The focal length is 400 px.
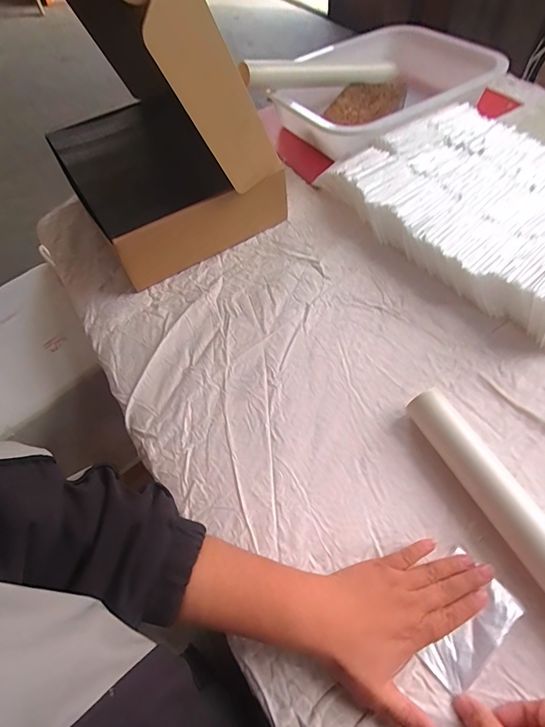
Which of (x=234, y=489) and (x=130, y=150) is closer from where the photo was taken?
(x=234, y=489)

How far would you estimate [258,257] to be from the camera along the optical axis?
22.84 inches

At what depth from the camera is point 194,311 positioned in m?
0.530

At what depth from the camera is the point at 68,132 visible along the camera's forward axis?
0.648 metres

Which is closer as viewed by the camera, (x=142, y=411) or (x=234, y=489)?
(x=234, y=489)

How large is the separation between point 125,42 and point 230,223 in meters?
0.343

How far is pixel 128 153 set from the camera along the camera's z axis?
2.179 feet

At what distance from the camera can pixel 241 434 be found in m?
0.435

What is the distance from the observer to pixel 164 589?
27.9 cm

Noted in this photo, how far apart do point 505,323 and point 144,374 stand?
1.454 feet

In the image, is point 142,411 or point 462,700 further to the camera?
point 142,411

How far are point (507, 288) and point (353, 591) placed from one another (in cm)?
36.4

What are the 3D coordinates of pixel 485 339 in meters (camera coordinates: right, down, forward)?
(0.254, -0.028, 0.477)

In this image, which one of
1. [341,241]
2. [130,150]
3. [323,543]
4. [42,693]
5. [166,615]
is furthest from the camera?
[130,150]

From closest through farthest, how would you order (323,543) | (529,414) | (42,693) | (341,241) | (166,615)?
(42,693)
(166,615)
(323,543)
(529,414)
(341,241)

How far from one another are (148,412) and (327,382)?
8.26 inches

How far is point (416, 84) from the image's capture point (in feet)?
2.361

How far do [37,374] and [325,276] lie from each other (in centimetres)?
51.7

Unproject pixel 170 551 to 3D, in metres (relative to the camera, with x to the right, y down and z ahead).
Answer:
(-0.071, 0.131, 0.279)

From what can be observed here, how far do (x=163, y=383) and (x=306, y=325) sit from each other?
0.190 metres

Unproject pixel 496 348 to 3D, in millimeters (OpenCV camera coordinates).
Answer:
(262, -17, 469)

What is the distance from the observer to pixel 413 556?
13.66 inches

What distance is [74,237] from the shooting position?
66.6 centimetres
